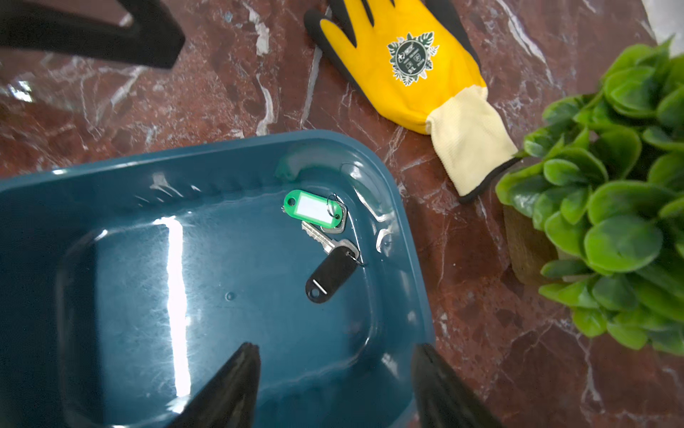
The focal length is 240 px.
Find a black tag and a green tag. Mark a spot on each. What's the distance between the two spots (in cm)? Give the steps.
Black tag: at (331, 274), depth ≈ 19.2 cm
Green tag: at (314, 209), depth ≈ 19.6 cm
Gap across the image ≈ 5.0 cm
Depth gap = 19.6 − 19.2 = 0.4 cm
Straight-line distance = √(gap across the image² + depth gap²) = √(5.0² + 0.4²) = 5.0 cm
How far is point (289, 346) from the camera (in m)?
0.181
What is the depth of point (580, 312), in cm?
13.1
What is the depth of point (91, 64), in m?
0.200
